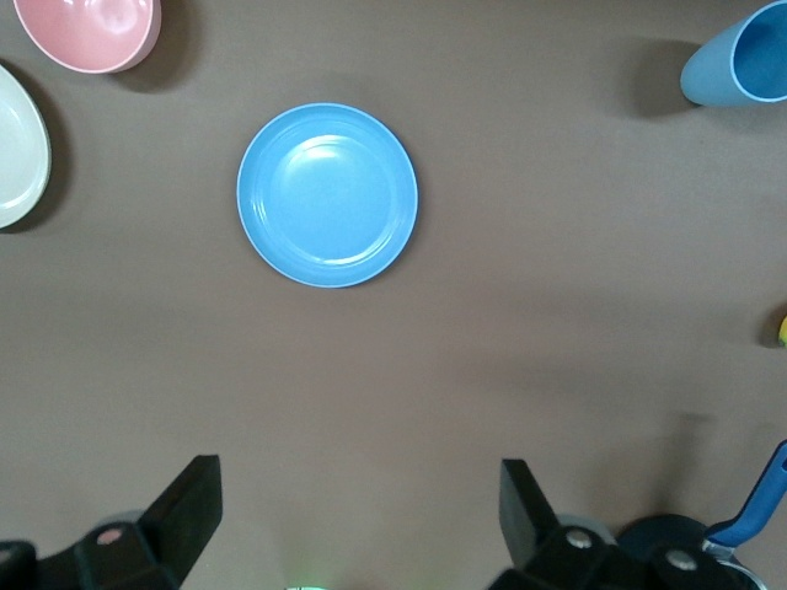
**Question:** Distance of the pink bowl from the lens?
Options: 49.5 cm | 33.2 cm
**Answer:** 49.5 cm

**Question:** How wide is the blue plate from the gripper's point of view?
Options: 39.5 cm | 19.8 cm | 78.7 cm | 10.0 cm
**Answer:** 19.8 cm

